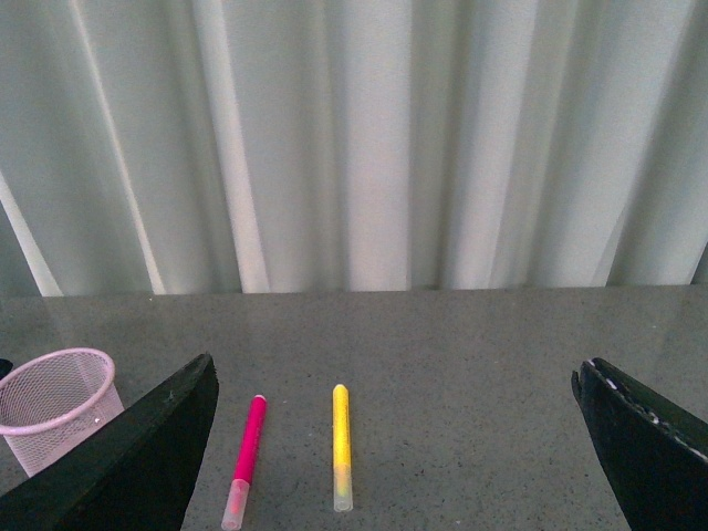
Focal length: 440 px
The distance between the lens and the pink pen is 36.8 centimeters.
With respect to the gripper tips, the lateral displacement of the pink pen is 10.3 centimeters to the left.
